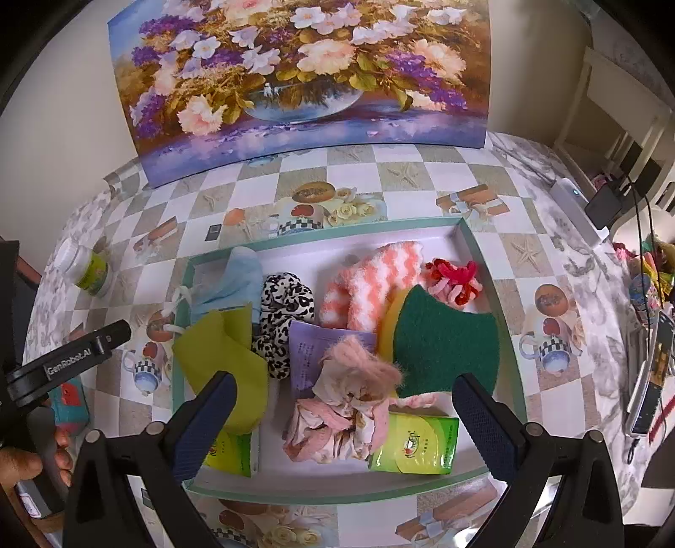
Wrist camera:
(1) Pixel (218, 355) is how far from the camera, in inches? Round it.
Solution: Pixel (218, 355) sits about 6 inches away.
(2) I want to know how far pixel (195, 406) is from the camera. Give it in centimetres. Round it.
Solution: Approximately 7 centimetres.
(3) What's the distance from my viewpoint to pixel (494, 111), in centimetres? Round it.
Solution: Around 33 centimetres.
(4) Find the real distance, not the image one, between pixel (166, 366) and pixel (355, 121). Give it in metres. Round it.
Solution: My estimate is 0.40 metres.
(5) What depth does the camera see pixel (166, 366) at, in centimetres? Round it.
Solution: About 23 centimetres.
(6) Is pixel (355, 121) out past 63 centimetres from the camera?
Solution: no
